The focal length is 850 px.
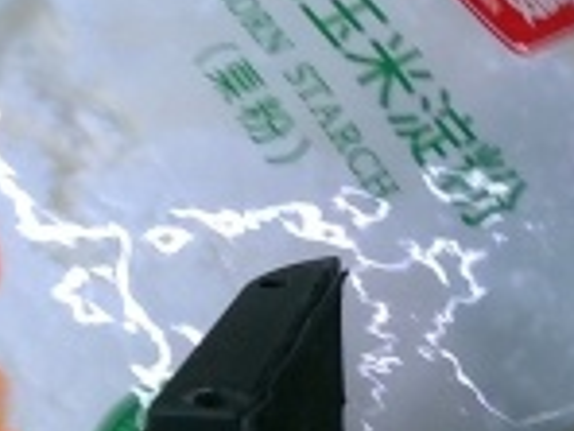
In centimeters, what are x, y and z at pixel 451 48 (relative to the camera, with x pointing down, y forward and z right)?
(-2.6, 13.0, 2.6)

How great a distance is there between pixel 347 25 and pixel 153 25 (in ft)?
0.10

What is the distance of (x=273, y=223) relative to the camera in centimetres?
12.4

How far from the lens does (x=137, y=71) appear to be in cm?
13.9

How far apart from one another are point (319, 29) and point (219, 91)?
1.8 cm

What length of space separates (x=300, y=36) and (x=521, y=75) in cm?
3.5

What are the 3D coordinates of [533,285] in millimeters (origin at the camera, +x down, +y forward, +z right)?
(9, 111, 33)

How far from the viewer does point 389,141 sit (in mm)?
126

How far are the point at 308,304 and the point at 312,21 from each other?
64 mm

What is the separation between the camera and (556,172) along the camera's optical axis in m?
0.12

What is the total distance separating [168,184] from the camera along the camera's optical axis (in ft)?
0.43

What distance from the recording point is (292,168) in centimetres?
12.8

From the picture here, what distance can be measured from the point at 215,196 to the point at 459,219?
0.120 feet

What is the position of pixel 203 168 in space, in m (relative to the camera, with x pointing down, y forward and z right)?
(-0.007, 0.130, -0.011)

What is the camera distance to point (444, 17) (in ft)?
0.43

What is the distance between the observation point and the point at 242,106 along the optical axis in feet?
0.43

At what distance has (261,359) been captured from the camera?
0.07 m
